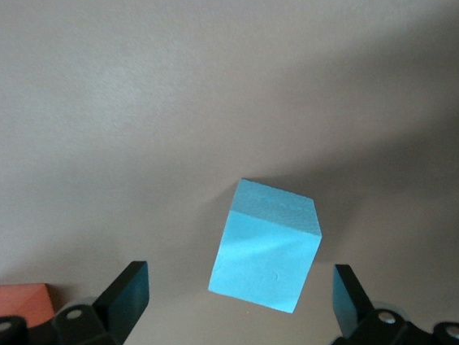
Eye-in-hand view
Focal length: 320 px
teleop here, will the light blue block seen at (x=271, y=237) fit between the pads at 10cm open?
yes
Compute the depth of the light blue block seen at (x=271, y=237) in camera coordinates.
19.3cm, roughly.
